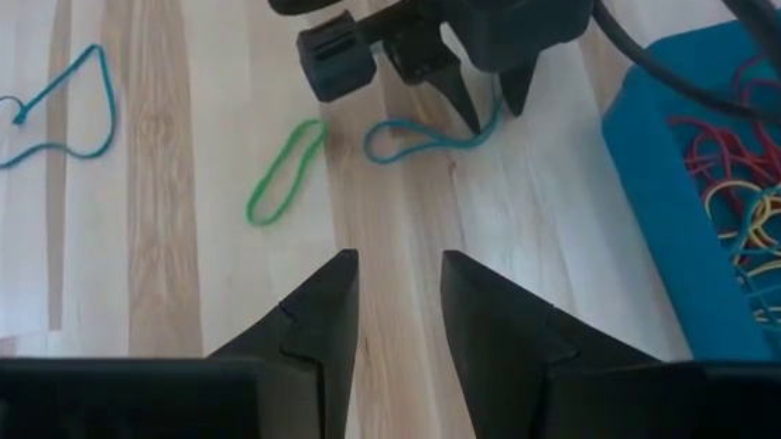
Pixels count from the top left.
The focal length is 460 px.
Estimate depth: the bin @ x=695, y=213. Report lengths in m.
0.209

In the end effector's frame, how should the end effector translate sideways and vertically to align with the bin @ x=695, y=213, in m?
right by 0.146 / down by 0.029

